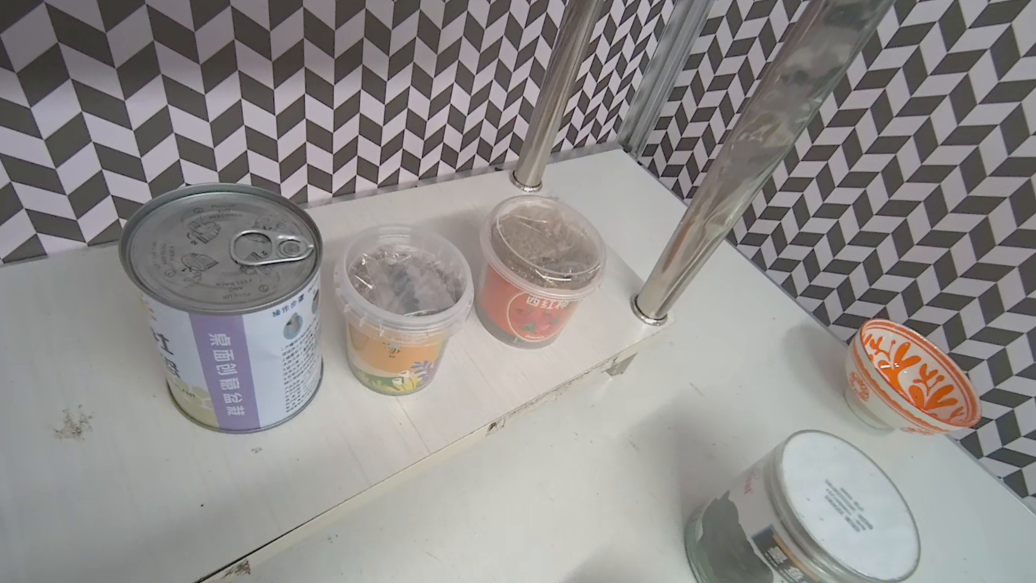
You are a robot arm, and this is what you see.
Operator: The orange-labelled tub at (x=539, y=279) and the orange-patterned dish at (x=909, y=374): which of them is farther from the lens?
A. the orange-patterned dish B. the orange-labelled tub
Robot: A
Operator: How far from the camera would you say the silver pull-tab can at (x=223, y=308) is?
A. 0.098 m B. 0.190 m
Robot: B
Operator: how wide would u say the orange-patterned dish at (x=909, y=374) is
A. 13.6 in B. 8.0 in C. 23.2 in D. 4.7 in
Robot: D
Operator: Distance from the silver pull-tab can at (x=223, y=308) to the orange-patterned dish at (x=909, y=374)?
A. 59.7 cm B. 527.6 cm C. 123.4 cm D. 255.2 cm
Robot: A
